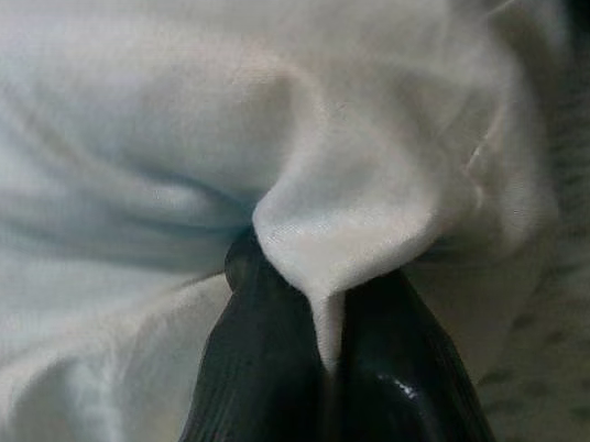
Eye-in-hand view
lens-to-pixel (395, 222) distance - 6.5 centimeters
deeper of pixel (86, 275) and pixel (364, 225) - pixel (86, 275)
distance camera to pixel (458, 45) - 9.0 centimeters
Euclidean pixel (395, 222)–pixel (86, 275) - 6.6 centimeters
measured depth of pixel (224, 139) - 7.1 centimeters
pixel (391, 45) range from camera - 7.9 centimeters
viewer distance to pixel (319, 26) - 7.6 centimeters
